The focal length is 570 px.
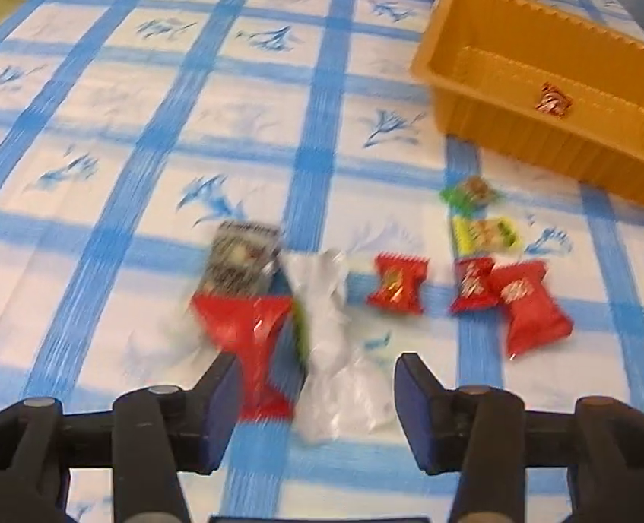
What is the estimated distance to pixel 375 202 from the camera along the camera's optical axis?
400mm

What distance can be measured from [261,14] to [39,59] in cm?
23.4

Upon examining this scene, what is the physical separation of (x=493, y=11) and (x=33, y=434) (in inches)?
22.12

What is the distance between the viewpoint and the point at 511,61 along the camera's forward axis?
1.771 feet

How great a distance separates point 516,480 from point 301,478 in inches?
8.53

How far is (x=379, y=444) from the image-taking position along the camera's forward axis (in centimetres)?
28.6

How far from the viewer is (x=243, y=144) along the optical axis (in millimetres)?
423

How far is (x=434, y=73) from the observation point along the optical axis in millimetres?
424

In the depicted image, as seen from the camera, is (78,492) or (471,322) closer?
(78,492)

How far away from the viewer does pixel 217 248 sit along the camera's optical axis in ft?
1.09

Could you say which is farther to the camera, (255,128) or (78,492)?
(255,128)

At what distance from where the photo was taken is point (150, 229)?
0.36 m

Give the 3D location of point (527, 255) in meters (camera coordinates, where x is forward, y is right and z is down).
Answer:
(0.381, 0.144, -0.003)

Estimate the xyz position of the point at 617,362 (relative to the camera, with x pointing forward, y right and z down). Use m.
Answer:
(0.329, 0.191, 0.068)

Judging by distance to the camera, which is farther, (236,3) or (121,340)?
(236,3)

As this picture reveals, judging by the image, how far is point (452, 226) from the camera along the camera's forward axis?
392mm

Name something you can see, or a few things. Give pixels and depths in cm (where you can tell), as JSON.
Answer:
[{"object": "clear wrapper", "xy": [334, 353]}, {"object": "dark packet", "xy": [237, 255], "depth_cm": 33.0}, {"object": "larger red packet", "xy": [249, 348]}]

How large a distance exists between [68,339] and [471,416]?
26.8cm
